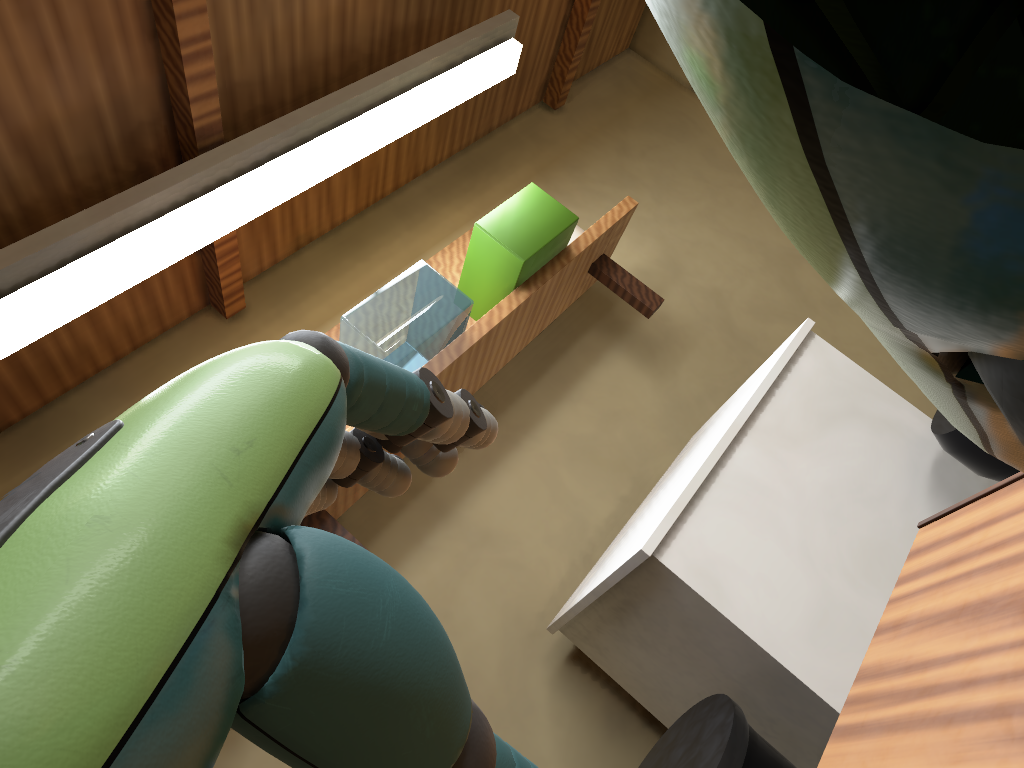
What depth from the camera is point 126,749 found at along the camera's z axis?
0.222 ft

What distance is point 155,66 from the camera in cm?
203.4

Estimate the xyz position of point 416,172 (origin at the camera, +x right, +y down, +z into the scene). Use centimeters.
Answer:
(-49.9, -110.6, 365.0)

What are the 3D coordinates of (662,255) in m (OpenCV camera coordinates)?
(0.823, -0.703, 3.819)

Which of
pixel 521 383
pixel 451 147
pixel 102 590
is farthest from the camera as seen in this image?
pixel 451 147

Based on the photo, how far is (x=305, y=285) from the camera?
315.7cm

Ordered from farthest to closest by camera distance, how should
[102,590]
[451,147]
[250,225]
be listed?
1. [451,147]
2. [250,225]
3. [102,590]

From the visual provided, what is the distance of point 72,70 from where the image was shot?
1.847m

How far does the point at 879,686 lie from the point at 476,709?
810 mm

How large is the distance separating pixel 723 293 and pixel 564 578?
6.183 ft

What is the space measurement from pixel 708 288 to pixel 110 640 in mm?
3895

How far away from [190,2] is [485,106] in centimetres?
210.5

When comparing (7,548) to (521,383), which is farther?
(521,383)

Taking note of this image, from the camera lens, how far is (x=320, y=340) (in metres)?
0.140

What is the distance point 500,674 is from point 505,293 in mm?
1393

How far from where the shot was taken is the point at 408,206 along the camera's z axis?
3.564 m

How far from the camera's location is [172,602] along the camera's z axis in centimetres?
7.8

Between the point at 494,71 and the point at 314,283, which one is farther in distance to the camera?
the point at 314,283

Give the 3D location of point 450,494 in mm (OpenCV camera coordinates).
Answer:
(-246, 442, 2791)

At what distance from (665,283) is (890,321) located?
3.800 metres

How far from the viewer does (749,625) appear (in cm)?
171.4

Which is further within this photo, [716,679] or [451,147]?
[451,147]

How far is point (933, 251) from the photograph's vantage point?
0.022 meters
